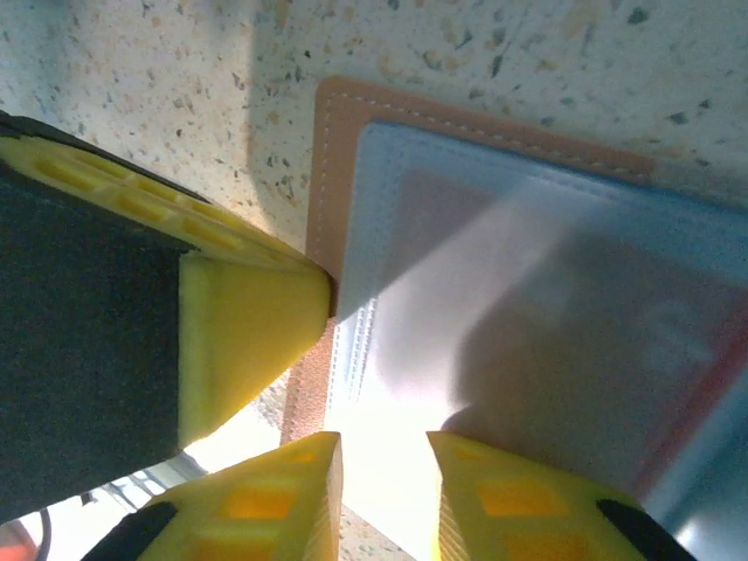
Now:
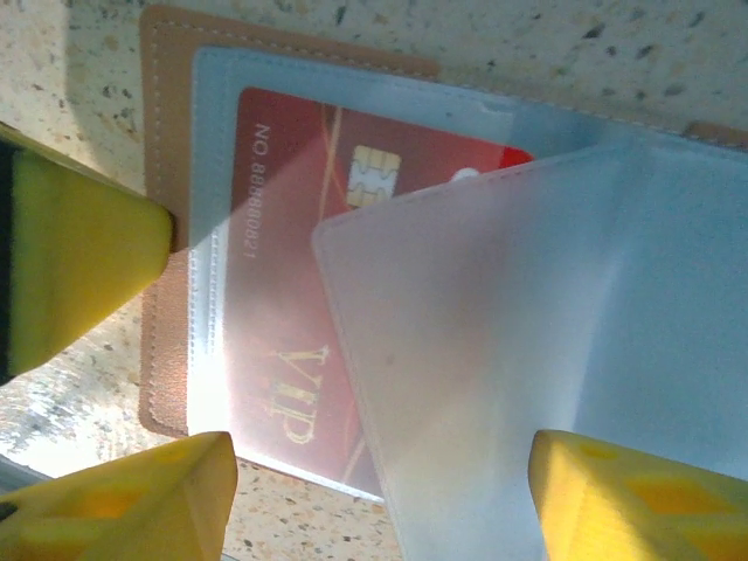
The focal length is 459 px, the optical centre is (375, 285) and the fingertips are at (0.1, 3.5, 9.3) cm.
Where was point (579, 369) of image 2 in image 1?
out of view
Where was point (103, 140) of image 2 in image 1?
[267, 206]
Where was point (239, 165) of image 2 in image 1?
[392, 245]
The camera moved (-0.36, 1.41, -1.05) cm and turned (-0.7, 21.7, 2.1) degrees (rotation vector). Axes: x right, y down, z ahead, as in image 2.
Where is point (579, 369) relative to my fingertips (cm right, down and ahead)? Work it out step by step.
In image 1: out of view, so can't triangulate
Depth ≈ 9.2 cm
Right of the camera = (x - centre x) × depth / focal length = (579 - 375) × 9.2 / 459 = 4.1 cm
Down from the camera = (y - centre y) × depth / focal length = (369 - 285) × 9.2 / 459 = 1.7 cm
From the fingertips = (right, down, depth) - fingertips = (4.1, 1.7, 9.2) - (0.1, 3.5, 9.3) = (4.0, -1.8, -0.1) cm
Between the fingers? maybe
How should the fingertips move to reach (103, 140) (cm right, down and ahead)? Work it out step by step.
In image 1: (267, 206)
Lens distortion: small
Without the rotation = (267, 206) rotated by (0.7, -21.7, -2.1) degrees = (50, 193)
Disparity in x = 50 - 103 = -53 px
Pixels from centre = 50 - 375 = -325 px
Depth = (focal length × move right - pixels from centre × move ahead) / disparity = (459 × (-0.36) - (-325) × (-1.05)) / (-53) = (-165.24 - 341.25) / (-53) = -506.49 / (-53) = 9.6 cm
Right of the camera = (x - centre x) × depth / focal length = (103 - 375) × 9.6 / 459 = -5.7 cm
Down from the camera = (y - centre y) × depth / focal length = (140 - 285) × 9.6 / 459 = -3.0 cm
From the fingertips = (right, down, depth) - fingertips = (-5.7, -3.0, 9.6) - (0.1, 3.5, 9.3) = (-5.8, -6.5, 0.3) cm
Between the fingers? no
